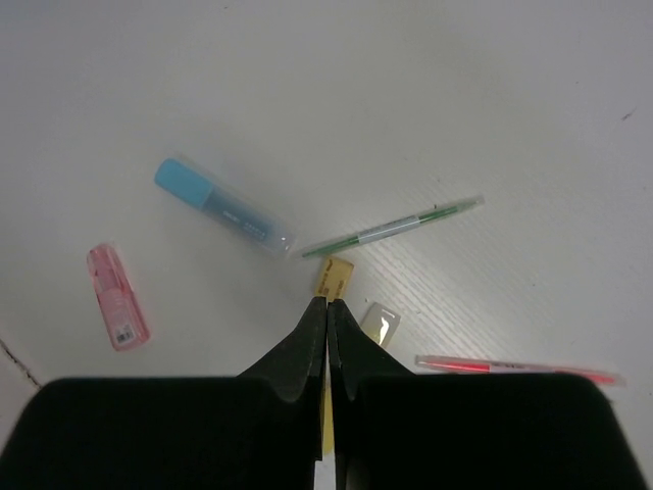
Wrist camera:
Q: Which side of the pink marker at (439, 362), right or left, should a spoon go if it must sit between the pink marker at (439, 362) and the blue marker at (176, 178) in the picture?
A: left
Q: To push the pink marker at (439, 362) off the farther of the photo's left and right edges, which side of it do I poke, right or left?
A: right
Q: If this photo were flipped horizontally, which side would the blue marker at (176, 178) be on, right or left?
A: right
